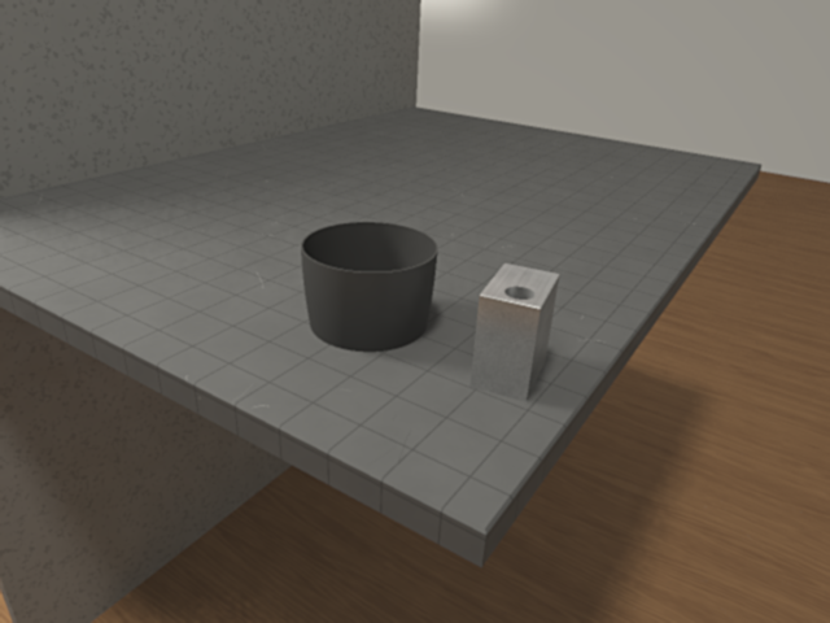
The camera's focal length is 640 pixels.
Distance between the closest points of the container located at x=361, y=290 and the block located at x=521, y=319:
57 mm
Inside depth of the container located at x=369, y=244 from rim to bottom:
71 mm
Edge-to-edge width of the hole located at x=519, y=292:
22 mm
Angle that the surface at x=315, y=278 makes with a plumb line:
2°
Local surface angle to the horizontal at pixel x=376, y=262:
86°
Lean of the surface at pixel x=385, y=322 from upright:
5°
